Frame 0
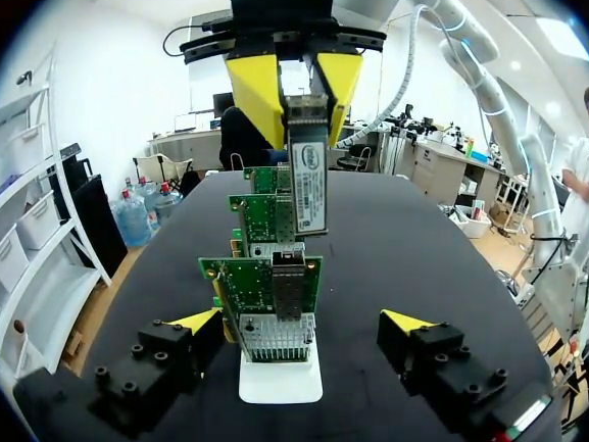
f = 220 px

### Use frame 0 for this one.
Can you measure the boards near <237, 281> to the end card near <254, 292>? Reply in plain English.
1.3 cm or so.

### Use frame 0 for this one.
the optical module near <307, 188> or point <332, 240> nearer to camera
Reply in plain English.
The optical module near <307, 188>, I think.

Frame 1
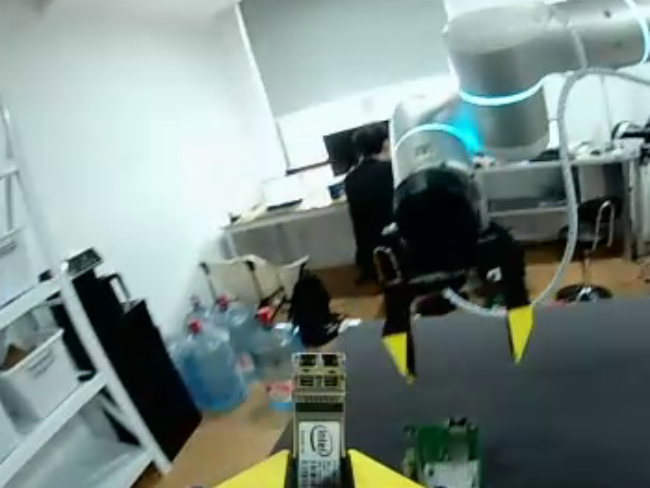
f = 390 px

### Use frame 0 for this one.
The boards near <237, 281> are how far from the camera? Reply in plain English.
Approximately 11.5 cm.

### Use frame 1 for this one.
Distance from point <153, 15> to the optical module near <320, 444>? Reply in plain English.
Estimated: 324.6 cm.

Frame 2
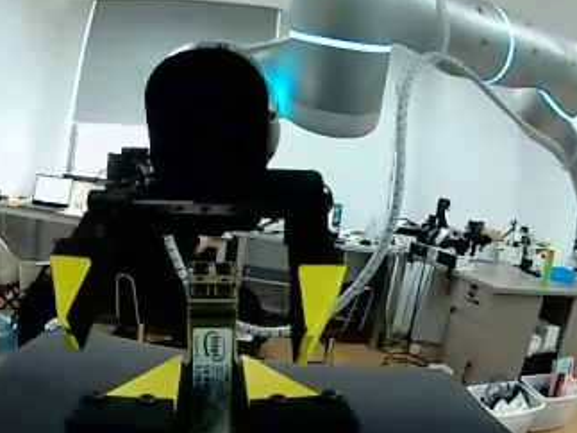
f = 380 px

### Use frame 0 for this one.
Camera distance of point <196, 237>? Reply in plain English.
I'd say 37.2 cm.

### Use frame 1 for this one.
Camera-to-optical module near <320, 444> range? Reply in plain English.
9.5 cm, roughly.

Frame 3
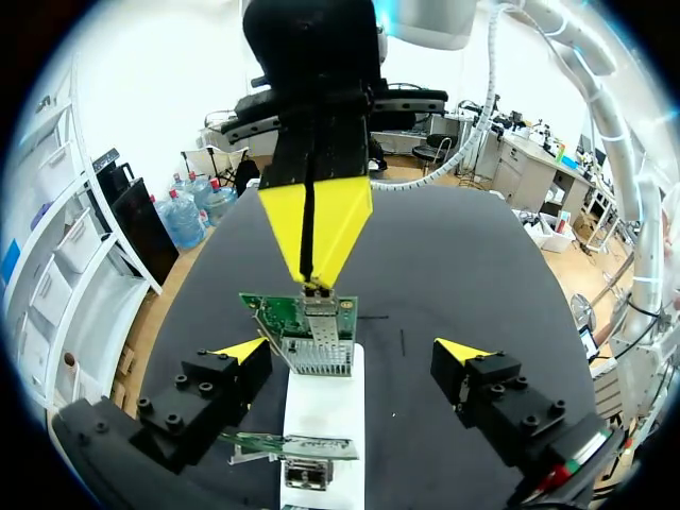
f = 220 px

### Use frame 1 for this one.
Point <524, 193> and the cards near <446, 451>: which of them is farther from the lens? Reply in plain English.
My answer is point <524, 193>.

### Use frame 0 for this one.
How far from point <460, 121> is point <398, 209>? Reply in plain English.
I'd say 338.3 cm.

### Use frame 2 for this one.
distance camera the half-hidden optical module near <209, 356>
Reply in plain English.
10.3 cm, roughly.

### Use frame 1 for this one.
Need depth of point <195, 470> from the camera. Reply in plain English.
Depth: 143.9 cm.

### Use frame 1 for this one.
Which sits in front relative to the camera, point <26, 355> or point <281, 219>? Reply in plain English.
Point <26, 355> is nearer.

